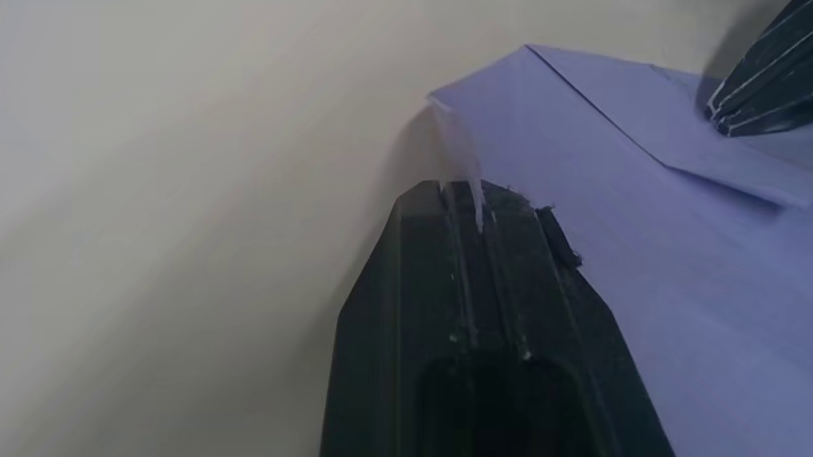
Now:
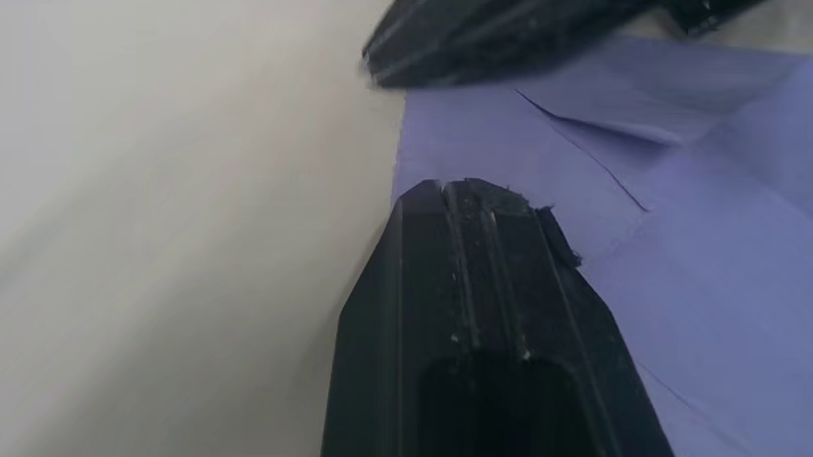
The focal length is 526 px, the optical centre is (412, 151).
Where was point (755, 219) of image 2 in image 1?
out of view
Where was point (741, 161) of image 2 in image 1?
out of view
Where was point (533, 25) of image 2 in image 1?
moved
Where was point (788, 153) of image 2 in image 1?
out of view
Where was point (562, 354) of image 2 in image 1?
on the gripper
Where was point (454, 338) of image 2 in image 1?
on the gripper
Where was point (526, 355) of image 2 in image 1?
on the gripper
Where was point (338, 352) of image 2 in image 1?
on the gripper
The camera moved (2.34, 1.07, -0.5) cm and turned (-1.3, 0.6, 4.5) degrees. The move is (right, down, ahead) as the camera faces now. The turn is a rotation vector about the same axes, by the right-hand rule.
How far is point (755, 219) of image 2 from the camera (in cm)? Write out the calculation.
Same point in image 1: out of view, so can't triangulate
Depth: about 10.2 cm
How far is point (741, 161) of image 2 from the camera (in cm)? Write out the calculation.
Same point in image 1: out of view, so can't triangulate
Depth: about 10.7 cm
